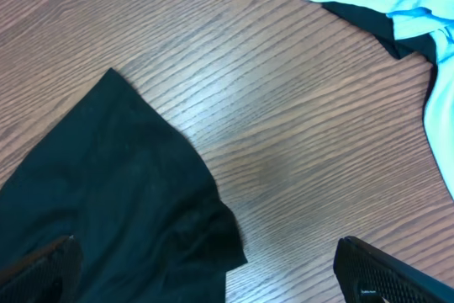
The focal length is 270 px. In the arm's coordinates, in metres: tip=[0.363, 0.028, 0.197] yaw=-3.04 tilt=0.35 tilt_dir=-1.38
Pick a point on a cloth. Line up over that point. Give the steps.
Cloth: at (444, 19)
Where the gripper would land: (214, 167)
Error right in the picture ≈ 0.217 m
Error up in the picture ≈ 0.146 m
Picture right, in the arm's axes = (cos(yaw), sin(yaw)) = (cos(-3.04), sin(-3.04)) = (-0.995, -0.101)
Picture up, in the arm's axes = (-sin(yaw), cos(yaw)) = (0.101, -0.995)
Move = error right × picture right + error up × picture up = 0.217 × (-0.995, -0.101) + 0.146 × (0.101, -0.995) = (-0.201, -0.167) m
Goal = tip + move = (0.363, 0.028) + (-0.201, -0.167) = (0.162, -0.139) m
Distance to move = √((-0.201)² + (-0.167)²) = 0.261 m
Already lined up (within 0.02 m)? 0.261 ≥ 0.02, so no
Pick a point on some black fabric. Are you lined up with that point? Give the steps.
Black fabric: at (112, 185)
Where the gripper would land: (214, 167)
Error right in the picture ≈ -0.116 m
Error up in the picture ≈ -0.021 m
Picture right, in the arm's axes = (cos(yaw), sin(yaw)) = (cos(-3.04), sin(-3.04)) = (-0.995, -0.101)
Picture up, in the arm's axes = (-sin(yaw), cos(yaw)) = (0.101, -0.995)
Move = error right × picture right + error up × picture up = -0.116 × (-0.995, -0.101) + (-0.021) × (0.101, -0.995) = (0.113, 0.033) m
Goal = tip + move = (0.363, 0.028) + (0.113, 0.033) = (0.476, 0.061) m
Distance to move = √(0.113² + 0.033²) = 0.118 m
Lined up (within 0.02 m)? 0.118 ≥ 0.02, so no
